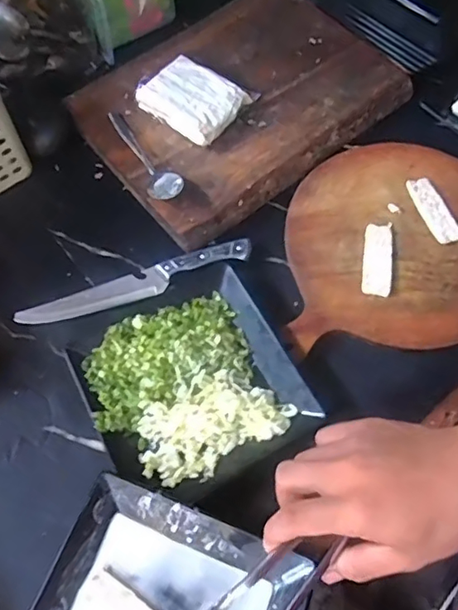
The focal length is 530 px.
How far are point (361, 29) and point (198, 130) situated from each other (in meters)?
0.282

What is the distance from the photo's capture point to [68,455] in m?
0.530

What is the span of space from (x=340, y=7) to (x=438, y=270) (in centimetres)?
39.6

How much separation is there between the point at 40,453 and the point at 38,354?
105 millimetres

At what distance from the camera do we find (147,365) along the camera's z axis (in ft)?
1.702

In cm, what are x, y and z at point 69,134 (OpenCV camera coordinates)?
(-20.2, -21.7, 66.0)

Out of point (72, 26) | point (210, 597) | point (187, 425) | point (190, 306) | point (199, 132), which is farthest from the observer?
point (72, 26)

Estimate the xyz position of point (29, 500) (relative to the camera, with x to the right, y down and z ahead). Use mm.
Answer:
(-192, 187, 515)

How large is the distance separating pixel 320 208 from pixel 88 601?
17.72 inches

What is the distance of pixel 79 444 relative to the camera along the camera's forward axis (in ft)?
1.753

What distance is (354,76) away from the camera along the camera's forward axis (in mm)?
670

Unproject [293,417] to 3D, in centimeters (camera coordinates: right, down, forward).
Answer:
(6.1, 10.6, 51.0)

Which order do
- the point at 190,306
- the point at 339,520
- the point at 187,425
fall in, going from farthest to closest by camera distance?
the point at 190,306
the point at 187,425
the point at 339,520

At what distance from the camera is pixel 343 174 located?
63.3 cm

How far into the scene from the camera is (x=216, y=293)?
57.0 cm

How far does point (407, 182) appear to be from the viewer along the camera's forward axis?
62.0cm

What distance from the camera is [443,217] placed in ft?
1.950

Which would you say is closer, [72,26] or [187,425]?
[187,425]

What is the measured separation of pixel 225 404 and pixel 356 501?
6.91 inches

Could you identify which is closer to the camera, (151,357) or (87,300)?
(151,357)

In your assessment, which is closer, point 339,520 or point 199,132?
point 339,520

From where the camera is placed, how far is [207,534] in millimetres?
452

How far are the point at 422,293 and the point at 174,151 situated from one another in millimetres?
328
